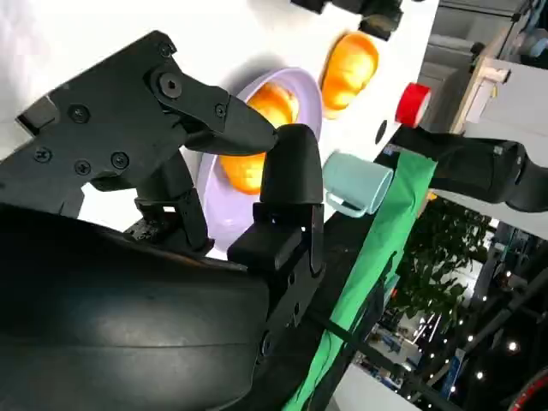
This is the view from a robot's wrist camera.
pixel column 472, row 361 distance from lens: 475 centimeters
pixel column 40, row 22 depth from viewpoint: 16 centimeters
distance from camera to pixel column 436, row 111: 182 centimeters
pixel column 460, row 249 → pixel column 448, row 115 length: 263 centimeters
dist pixel column 40, row 22 to pixel column 130, row 199: 13 centimeters
distance from pixel column 472, row 361 to pixel column 476, row 258: 185 centimeters
